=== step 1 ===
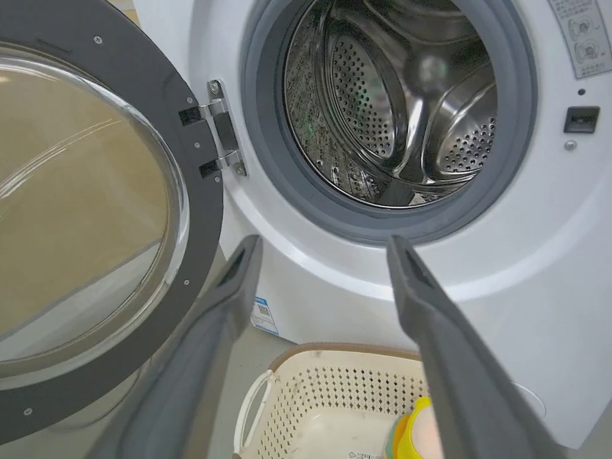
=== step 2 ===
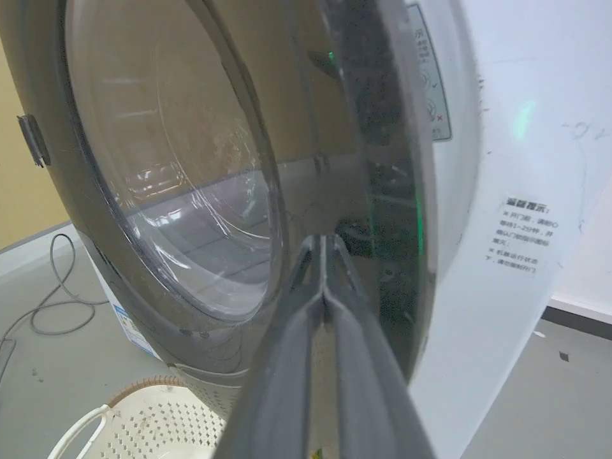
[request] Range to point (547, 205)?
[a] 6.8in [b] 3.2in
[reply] [a] 6.8in
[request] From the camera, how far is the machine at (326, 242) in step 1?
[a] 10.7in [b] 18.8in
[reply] [b] 18.8in
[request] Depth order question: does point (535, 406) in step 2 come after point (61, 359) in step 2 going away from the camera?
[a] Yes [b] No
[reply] [b] No
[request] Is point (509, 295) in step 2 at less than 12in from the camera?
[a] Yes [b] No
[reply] [a] Yes
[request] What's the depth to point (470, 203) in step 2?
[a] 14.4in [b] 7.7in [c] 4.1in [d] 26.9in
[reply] [b] 7.7in
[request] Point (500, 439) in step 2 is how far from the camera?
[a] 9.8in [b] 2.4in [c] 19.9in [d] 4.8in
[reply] [c] 19.9in
